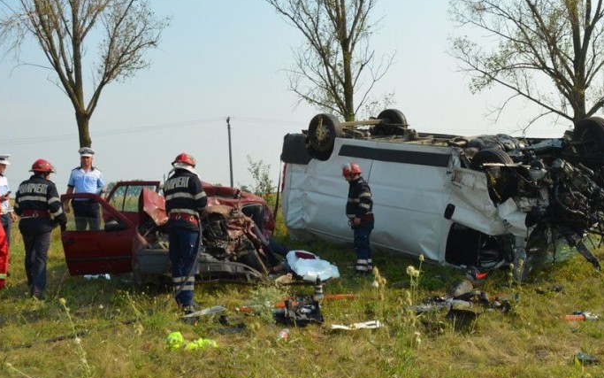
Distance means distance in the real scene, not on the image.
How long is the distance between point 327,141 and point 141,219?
11.3ft

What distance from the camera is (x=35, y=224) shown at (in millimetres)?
7832

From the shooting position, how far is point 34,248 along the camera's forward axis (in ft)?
25.8

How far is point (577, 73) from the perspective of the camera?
17.9 meters

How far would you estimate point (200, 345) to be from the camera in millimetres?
5722

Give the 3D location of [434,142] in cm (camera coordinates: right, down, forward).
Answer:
(188, -65, 944)

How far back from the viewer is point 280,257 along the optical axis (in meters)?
9.91

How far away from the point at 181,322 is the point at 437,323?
8.08 feet

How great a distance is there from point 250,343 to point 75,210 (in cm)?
399

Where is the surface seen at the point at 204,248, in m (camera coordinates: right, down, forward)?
(-1.15, 0.70, 7.88)

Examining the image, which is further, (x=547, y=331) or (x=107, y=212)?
(x=107, y=212)

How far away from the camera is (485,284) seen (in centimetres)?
801

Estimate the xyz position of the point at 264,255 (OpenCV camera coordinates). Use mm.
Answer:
(-494, 882, 8880)

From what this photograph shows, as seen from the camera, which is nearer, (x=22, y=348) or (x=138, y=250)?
(x=22, y=348)

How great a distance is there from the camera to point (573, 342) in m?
6.09

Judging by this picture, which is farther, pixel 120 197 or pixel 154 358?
pixel 120 197

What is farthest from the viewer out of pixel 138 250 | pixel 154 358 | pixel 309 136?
pixel 309 136

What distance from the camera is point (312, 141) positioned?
1065cm

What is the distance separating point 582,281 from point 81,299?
6.01 meters

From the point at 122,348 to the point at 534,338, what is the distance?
3.69 metres

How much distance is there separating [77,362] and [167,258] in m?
2.17

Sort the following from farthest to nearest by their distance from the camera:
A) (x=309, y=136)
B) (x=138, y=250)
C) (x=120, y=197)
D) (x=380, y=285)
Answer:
(x=309, y=136), (x=120, y=197), (x=138, y=250), (x=380, y=285)

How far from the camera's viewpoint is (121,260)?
27.0 ft
